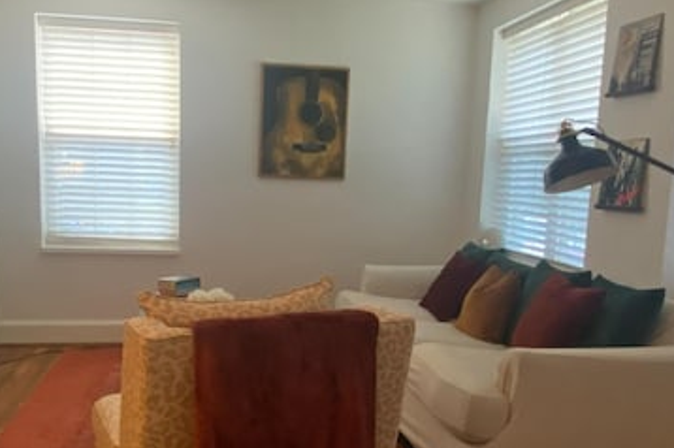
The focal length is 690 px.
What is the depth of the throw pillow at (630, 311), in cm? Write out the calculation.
Edges: (585, 344), (664, 288)
Real size ≈ 38.7 cm
Apparent size = √((664 - 585)² + (344 - 288)²) = 97 px
Depth = focal length · real size / apparent size = 690 · 38.7 / 97 = 275.3 cm
